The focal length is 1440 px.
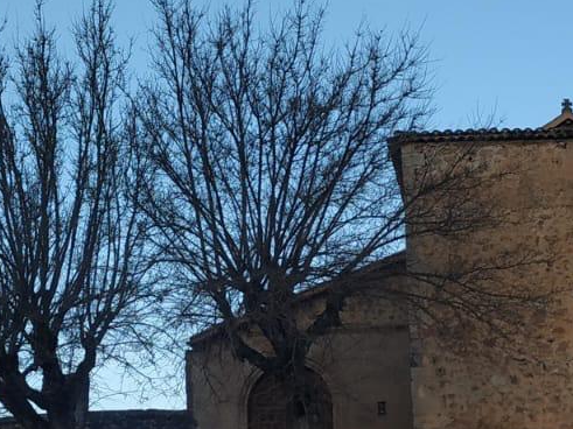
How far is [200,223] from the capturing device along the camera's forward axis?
22443 mm

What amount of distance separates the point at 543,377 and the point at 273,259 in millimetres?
5318

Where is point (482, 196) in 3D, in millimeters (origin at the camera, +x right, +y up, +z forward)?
(3370, 316, 24877)

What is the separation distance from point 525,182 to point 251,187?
5329mm

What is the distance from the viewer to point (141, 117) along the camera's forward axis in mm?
22992

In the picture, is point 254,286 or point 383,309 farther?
point 383,309

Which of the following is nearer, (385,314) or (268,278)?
(268,278)

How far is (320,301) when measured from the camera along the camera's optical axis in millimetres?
25960

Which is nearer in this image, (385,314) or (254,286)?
(254,286)

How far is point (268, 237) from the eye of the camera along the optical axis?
880 inches

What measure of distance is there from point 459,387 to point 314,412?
3.20m

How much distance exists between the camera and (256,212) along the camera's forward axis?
73.7 ft

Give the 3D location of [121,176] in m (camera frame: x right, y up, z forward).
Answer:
(-2.61, 0.60, 22.80)

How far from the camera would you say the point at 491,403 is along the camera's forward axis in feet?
79.2

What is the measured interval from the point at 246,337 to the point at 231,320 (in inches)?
181

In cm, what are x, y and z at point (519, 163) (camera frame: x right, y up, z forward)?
(406, 89, 2515)

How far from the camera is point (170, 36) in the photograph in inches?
929

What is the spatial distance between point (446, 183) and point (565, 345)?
3.43 meters

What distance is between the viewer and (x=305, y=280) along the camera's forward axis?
2211cm

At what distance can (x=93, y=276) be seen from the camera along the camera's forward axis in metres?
22.2

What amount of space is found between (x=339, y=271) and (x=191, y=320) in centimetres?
237
